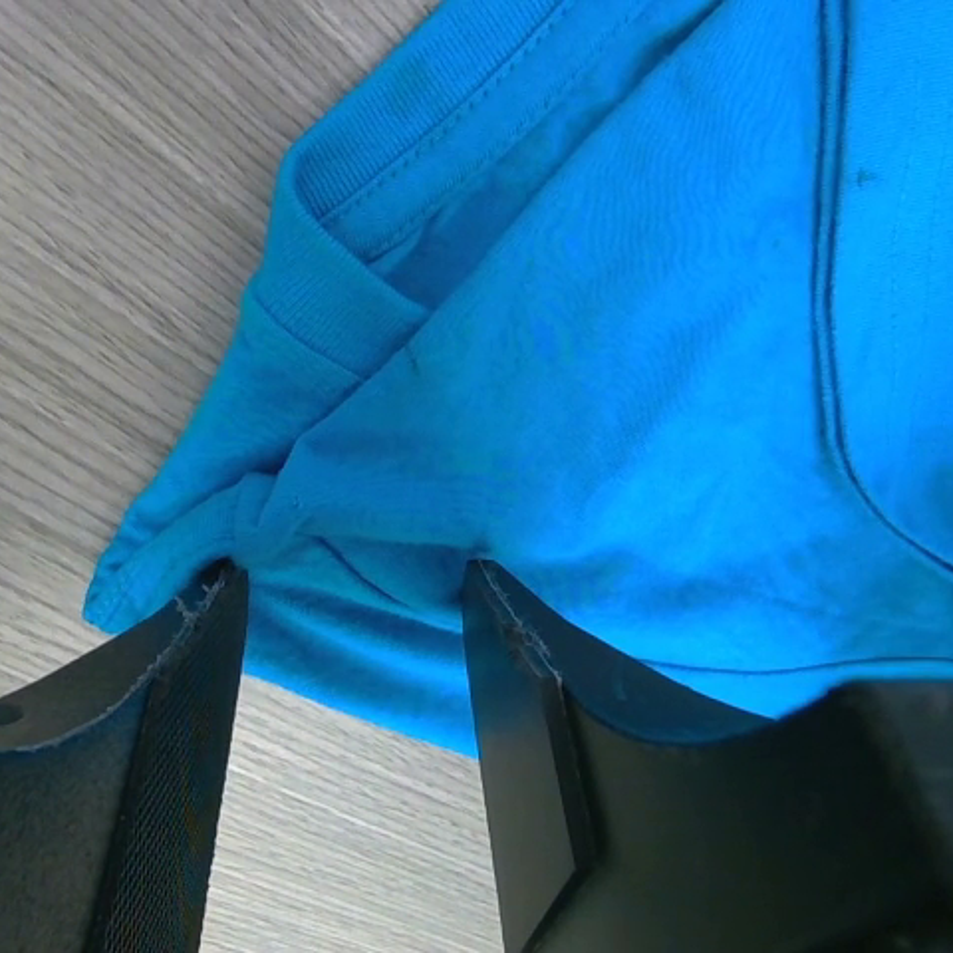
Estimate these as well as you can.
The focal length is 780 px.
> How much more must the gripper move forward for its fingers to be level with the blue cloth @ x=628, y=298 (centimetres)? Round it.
Approx. 3 cm
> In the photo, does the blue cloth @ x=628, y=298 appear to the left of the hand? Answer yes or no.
No
